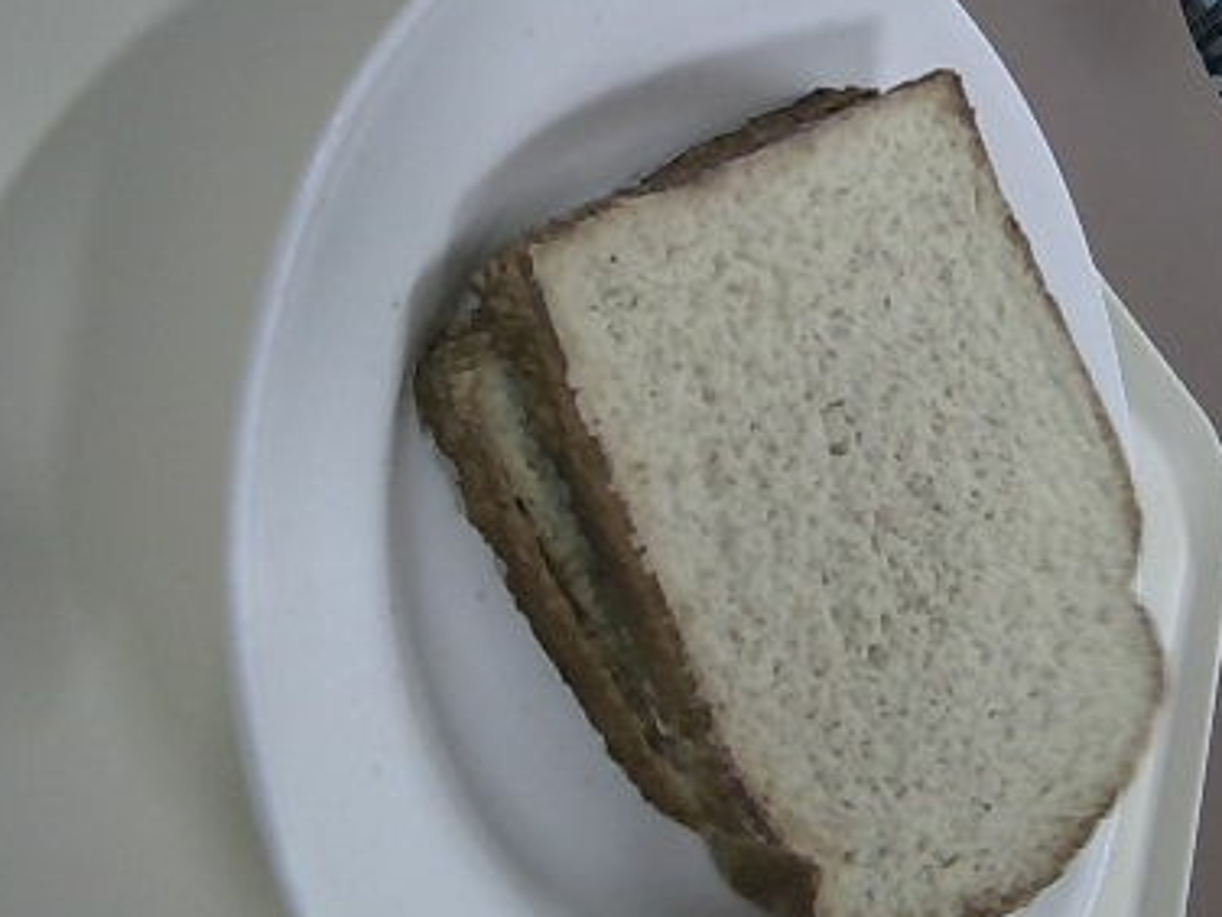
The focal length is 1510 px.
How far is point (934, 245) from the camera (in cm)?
25.2
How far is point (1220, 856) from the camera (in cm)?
43.7
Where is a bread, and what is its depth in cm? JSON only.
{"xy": [768, 421], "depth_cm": 22.5}
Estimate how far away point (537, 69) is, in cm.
23.2
